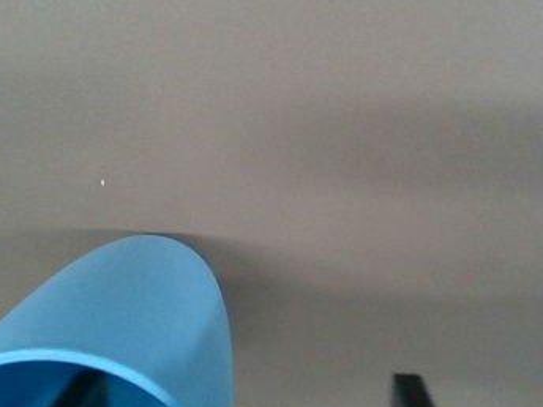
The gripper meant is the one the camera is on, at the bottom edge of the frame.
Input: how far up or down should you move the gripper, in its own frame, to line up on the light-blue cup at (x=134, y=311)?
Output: The TCP, moving up or down in the gripper frame to center on the light-blue cup at (x=134, y=311), needs to go 2 cm up.
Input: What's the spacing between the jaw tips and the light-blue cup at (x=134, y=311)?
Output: The light-blue cup at (x=134, y=311) is located 4 cm from the end effector's fingertips.
